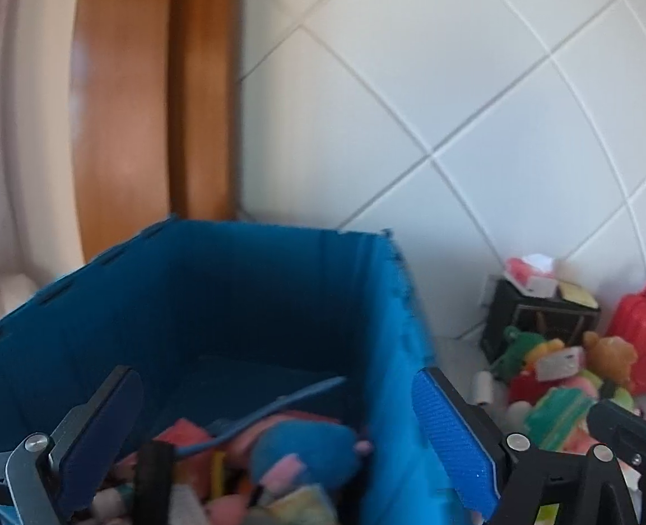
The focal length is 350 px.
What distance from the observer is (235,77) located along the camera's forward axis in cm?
66.0

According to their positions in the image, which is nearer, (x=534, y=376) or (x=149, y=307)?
(x=149, y=307)

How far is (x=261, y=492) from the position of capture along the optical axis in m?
0.25

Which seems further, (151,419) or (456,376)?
(456,376)

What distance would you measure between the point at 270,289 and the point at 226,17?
1.877 ft

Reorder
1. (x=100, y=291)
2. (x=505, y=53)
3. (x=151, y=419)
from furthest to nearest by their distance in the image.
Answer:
1. (x=505, y=53)
2. (x=151, y=419)
3. (x=100, y=291)

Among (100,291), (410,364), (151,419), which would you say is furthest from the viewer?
(151,419)

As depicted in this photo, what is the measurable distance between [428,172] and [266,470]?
0.67 m

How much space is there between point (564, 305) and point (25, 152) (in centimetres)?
172.3

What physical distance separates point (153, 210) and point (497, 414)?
30.40 inches

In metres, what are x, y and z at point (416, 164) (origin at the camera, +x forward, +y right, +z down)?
(0.725, 0.210, -0.215)

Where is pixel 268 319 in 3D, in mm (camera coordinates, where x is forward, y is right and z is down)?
(649, -104, 109)

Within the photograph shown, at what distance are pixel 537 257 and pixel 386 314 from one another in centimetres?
52.3

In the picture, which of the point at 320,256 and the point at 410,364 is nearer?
the point at 410,364

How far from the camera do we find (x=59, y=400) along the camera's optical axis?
28.3 centimetres

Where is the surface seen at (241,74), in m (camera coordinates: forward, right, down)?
(0.701, -0.177, -0.439)

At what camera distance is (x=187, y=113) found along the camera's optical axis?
644mm

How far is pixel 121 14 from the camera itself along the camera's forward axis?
522 millimetres

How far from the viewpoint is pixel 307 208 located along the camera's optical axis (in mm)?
796

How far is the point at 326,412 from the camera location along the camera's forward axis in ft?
1.86

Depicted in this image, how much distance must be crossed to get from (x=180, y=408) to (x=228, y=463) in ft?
0.84

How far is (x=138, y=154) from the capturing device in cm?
63.9

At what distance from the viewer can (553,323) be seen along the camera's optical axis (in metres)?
0.65
